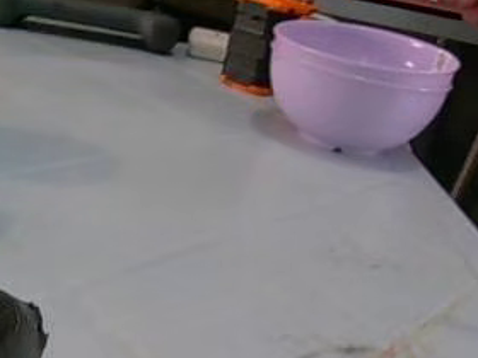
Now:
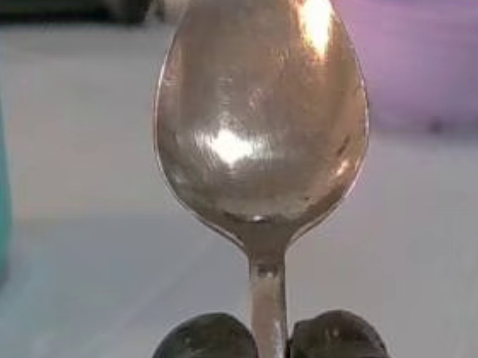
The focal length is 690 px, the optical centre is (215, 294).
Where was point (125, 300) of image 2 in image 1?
[16, 168]
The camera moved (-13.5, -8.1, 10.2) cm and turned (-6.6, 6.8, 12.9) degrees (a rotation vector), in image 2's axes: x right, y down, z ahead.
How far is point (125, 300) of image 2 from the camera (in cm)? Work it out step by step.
Same point in image 1: (16, 168)
Lens distortion: small
Corrected for the turn = (16, 168) rotated by (6.6, -6.8, -12.9) degrees = (-117, 138)
Disparity in x = -117 - 125 = -242 px
Pixels from centre = -117 - 215 = -332 px
Depth = (focal length * move right - pixels from centre * move ahead) / disparity = (690 * (-13.5) - (-332) * 10.2) / (-242) = (-9315 - (-3386.4)) / (-242) = -5928.6 / (-242) = 24.5 cm
